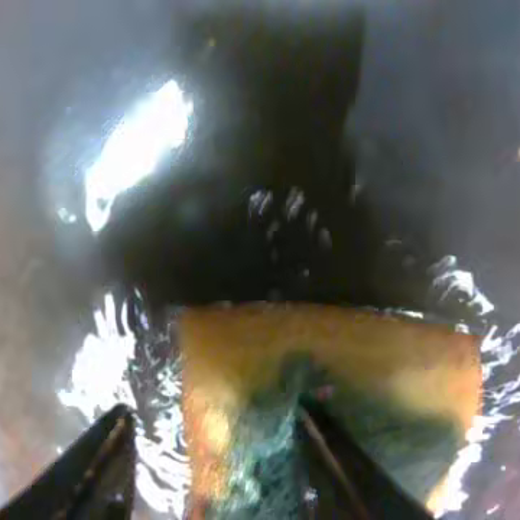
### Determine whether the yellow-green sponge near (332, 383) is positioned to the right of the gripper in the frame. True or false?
true

